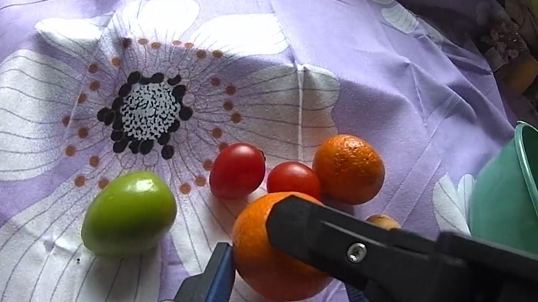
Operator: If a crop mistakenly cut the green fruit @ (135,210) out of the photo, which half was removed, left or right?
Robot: left
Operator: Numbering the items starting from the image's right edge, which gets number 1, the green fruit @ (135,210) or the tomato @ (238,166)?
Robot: the tomato
